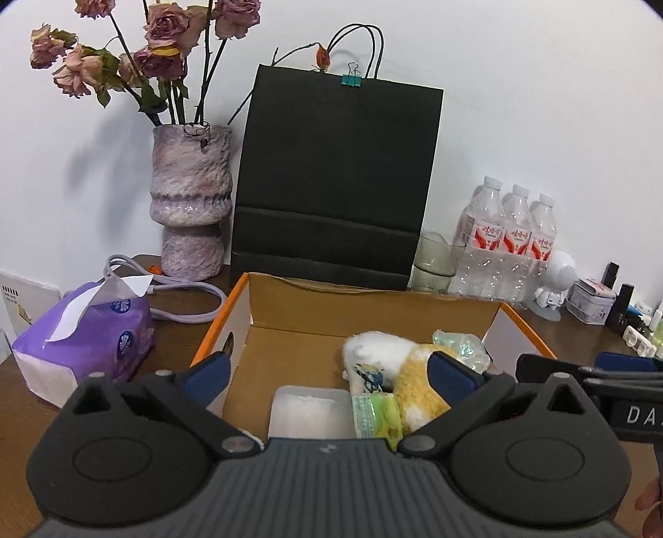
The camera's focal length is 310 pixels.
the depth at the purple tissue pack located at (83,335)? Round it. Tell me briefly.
The camera is 19cm from the purple tissue pack located at (83,335).
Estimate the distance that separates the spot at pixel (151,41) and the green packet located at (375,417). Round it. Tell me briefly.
Straight line: 42cm.
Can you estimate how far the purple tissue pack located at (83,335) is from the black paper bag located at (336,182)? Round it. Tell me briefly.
Roughly 33cm in a straight line.
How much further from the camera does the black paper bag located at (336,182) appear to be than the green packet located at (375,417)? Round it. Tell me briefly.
Approximately 21cm.
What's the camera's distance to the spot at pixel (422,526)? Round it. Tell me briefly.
It's about 4cm away.
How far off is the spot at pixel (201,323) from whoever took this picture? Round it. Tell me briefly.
About 36cm from the camera.
